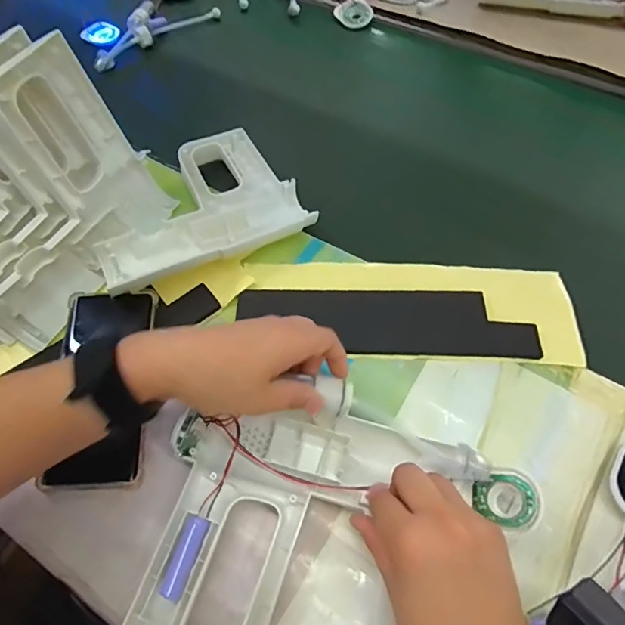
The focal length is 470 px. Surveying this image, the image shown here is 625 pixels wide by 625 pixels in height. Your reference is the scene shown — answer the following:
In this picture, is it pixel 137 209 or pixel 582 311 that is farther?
pixel 582 311

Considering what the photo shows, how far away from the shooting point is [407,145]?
746mm

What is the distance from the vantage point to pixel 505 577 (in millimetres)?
249

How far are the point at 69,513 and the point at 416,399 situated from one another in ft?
0.925

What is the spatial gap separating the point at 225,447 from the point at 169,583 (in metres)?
0.097

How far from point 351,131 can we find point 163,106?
0.987 ft

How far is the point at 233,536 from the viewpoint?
1.105 feet

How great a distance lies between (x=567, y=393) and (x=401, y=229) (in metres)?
0.452

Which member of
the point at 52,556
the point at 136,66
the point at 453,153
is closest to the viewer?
the point at 52,556

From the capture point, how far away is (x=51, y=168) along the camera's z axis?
38.7 cm

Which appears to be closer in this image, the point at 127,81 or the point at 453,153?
the point at 127,81

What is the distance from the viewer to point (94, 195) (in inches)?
16.28

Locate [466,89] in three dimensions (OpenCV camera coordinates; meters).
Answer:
(0.225, -0.328, 0.700)

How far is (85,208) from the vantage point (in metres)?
0.410

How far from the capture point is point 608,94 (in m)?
0.646

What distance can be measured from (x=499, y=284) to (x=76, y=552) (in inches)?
15.98

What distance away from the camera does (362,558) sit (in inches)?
13.06

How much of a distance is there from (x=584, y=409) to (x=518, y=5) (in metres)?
0.635

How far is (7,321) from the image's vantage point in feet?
1.252

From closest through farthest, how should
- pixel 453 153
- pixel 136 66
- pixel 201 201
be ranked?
pixel 201 201 → pixel 136 66 → pixel 453 153

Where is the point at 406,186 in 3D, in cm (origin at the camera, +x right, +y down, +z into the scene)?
(15.1, -20.5, 76.7)

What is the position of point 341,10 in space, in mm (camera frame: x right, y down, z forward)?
(42, -453, 698)

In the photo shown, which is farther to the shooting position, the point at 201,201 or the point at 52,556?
the point at 201,201
